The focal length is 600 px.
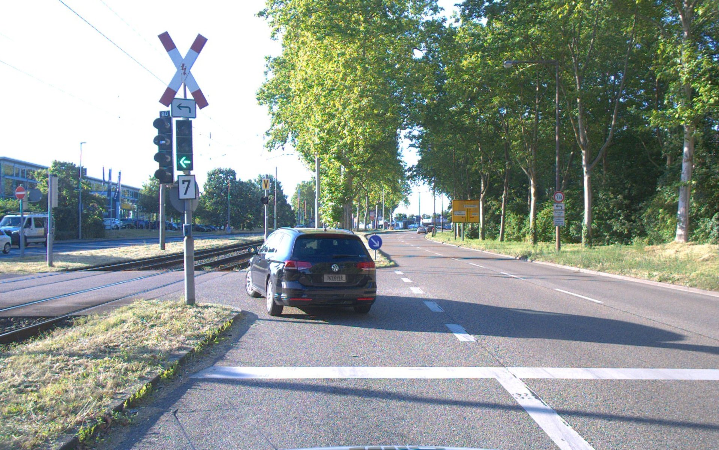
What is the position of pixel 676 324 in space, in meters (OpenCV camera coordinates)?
(5.24, 1.65, 10.19)

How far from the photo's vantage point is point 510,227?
70218 mm

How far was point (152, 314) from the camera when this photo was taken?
9165mm

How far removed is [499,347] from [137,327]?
4.86 metres

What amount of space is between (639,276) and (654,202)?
21.8m

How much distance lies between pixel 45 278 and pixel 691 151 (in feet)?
99.3

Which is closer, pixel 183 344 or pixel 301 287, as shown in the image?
pixel 183 344

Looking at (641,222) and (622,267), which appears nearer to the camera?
(622,267)

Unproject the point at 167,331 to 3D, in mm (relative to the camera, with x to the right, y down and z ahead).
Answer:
(-2538, 1340, 7740)

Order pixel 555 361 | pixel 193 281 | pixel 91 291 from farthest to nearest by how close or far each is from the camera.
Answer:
pixel 193 281 > pixel 91 291 > pixel 555 361

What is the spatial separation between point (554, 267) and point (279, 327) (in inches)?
741

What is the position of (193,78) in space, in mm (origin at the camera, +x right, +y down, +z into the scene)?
(-2939, -2323, 10313)

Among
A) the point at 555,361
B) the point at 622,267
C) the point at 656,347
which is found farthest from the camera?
the point at 622,267

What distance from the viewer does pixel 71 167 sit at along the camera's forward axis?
220 ft

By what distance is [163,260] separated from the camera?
3041cm

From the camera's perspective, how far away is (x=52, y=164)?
6699cm

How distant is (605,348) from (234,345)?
15.8 feet

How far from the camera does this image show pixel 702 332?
9363 mm

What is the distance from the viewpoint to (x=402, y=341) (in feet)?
26.8

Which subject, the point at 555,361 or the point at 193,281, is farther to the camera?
the point at 193,281

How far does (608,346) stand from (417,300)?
17.2 feet

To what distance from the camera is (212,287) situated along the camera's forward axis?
14849 millimetres

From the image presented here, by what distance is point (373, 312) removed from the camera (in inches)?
400
